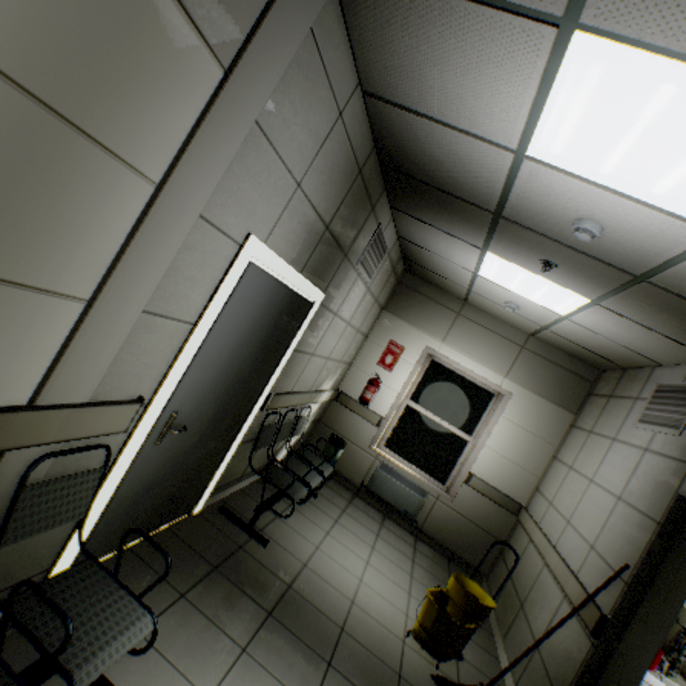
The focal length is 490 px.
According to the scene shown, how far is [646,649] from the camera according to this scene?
3.63 m

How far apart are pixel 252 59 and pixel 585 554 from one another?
4.85 metres

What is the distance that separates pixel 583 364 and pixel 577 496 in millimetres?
2248

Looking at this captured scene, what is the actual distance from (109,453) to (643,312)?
3.91 meters

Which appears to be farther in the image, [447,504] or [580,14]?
[447,504]

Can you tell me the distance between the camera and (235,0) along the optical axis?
5.13 ft

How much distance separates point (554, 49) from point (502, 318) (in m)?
5.63

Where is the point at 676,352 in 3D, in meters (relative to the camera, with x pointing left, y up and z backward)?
(-2.86, -0.04, -4.57)

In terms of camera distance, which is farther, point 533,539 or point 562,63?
point 533,539

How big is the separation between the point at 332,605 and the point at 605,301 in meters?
3.36

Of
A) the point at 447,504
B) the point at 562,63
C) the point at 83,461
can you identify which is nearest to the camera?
the point at 562,63

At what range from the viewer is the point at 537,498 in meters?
6.89

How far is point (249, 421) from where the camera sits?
170 inches

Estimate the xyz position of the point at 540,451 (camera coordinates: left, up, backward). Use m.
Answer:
(-2.68, -1.44, -7.24)

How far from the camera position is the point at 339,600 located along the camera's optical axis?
4462 mm

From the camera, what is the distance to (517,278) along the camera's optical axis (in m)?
4.90

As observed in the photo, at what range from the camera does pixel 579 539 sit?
5.05 meters

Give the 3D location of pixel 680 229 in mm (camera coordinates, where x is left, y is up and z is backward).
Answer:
(-1691, 591, -2588)

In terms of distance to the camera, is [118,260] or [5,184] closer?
[5,184]

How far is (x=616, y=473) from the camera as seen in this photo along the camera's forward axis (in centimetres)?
502

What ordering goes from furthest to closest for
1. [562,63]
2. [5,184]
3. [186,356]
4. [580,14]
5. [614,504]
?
1. [614,504]
2. [186,356]
3. [562,63]
4. [580,14]
5. [5,184]

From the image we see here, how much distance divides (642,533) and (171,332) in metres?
3.78

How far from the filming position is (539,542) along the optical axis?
5.84 metres
